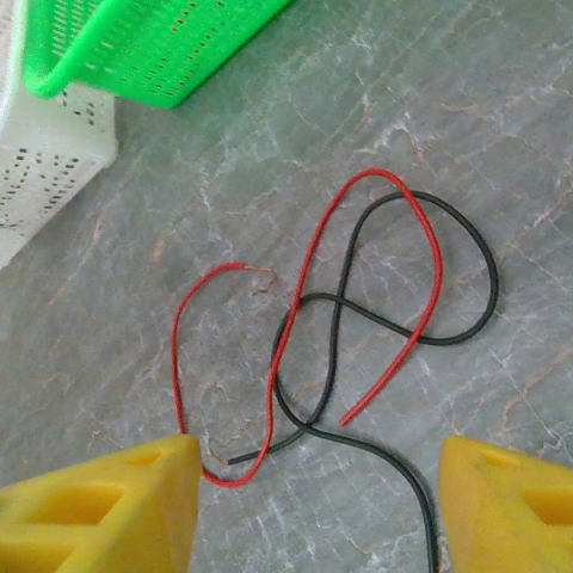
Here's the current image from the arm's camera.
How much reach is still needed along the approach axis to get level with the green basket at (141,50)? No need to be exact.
It's 27 centimetres.
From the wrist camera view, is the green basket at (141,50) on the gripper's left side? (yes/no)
yes
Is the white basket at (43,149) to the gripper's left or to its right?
My answer: left.
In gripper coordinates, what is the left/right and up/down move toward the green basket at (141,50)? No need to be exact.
The gripper should go 12 centimetres to the left and 8 centimetres up.
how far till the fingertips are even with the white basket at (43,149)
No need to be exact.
Roughly 32 centimetres.
